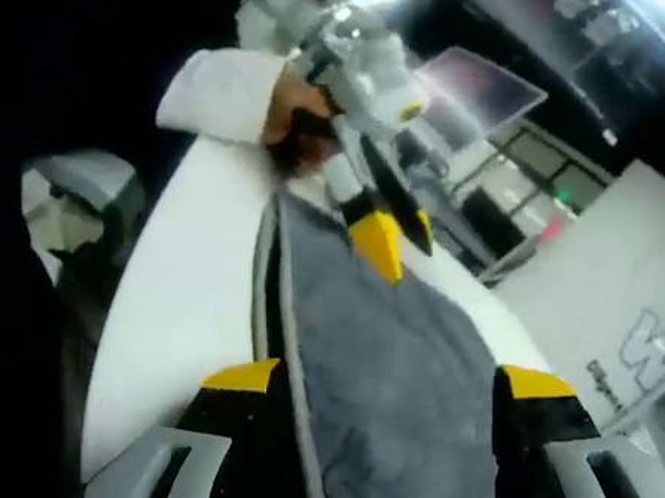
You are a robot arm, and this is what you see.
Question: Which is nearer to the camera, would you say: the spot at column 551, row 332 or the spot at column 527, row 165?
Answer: Pretty sure it's the spot at column 551, row 332.

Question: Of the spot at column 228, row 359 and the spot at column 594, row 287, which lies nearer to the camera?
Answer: the spot at column 228, row 359

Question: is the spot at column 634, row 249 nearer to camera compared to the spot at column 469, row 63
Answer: nope

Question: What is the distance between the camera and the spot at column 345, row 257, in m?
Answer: 0.26 meters from the camera.

